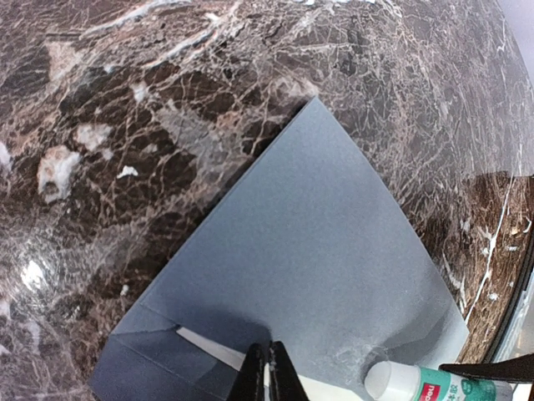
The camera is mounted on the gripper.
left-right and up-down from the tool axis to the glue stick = Right: 0.06 meters, then down: 0.03 meters.
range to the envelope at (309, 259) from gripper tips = 0.04 meters.
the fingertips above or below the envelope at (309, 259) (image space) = Below.
